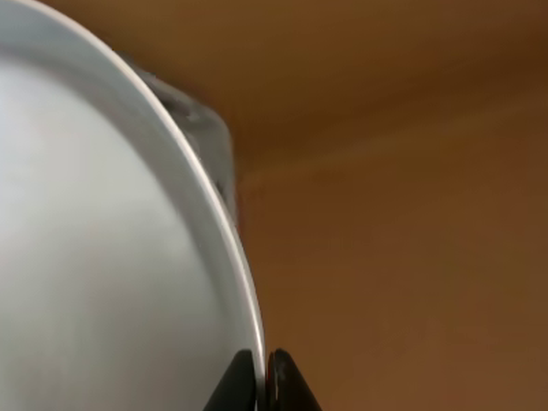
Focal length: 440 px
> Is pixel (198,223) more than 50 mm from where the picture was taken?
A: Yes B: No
A
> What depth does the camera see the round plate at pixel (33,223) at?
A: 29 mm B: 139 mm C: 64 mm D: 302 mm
B
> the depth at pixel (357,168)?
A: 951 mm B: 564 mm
B
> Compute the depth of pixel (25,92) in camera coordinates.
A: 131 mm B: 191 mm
A
